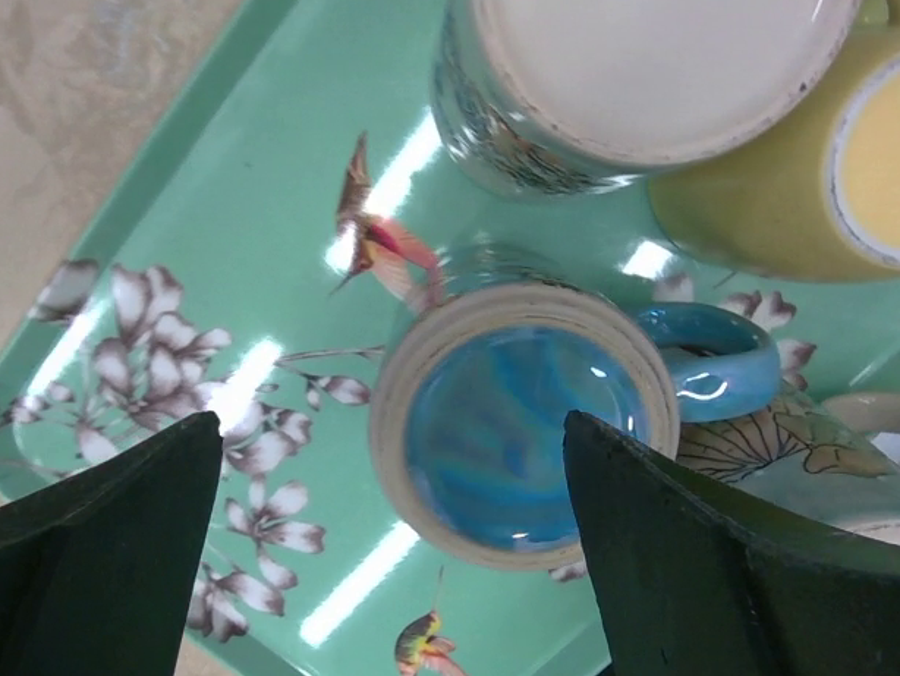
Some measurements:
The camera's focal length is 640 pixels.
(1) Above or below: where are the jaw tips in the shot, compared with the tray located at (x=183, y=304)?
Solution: below
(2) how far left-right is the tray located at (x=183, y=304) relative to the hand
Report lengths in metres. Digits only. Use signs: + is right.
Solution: -0.093
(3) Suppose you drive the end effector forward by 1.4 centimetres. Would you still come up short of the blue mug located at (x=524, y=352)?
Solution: yes
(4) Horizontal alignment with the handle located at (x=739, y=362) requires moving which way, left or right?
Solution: right
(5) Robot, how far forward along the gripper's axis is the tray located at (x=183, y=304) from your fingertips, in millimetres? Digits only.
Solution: 128
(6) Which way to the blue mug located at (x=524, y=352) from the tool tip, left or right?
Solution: right
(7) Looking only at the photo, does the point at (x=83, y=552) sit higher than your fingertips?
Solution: no
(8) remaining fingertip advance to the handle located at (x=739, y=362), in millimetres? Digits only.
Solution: 40
